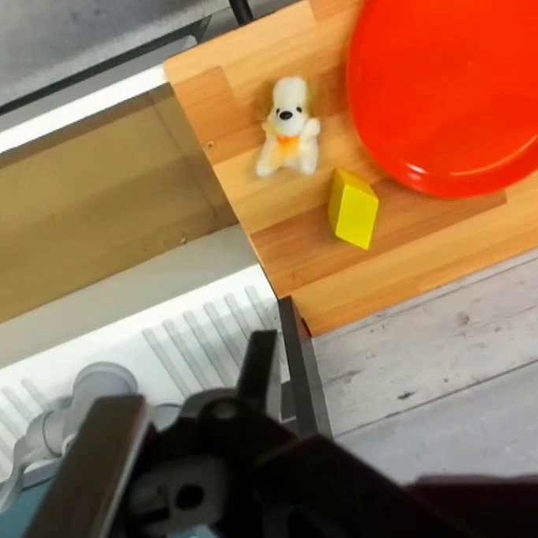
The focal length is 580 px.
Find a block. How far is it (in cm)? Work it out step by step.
Location: (352, 210)
Edge pixels: (345, 239), (359, 179)
Span in the image = √((359 - 345)² + (239 - 179)²) = 62 px
Physical span ≈ 4.2 cm
Distance = focal length · physical span / span in the image = 580 · 4.2 / 62 = 39.3 cm
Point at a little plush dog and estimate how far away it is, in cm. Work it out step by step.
Location: (289, 151)
Edge pixels: (286, 166), (292, 77)
Span in the image = √((292 - 286)² + (166 - 77)²) = 89 px
Physical span ≈ 5.8 cm
Distance = focal length · physical span / span in the image = 580 · 5.8 / 89 = 37.8 cm
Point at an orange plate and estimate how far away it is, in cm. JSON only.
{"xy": [475, 72], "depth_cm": 39.9}
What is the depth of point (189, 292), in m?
0.491
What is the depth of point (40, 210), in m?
0.512
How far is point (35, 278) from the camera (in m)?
0.550
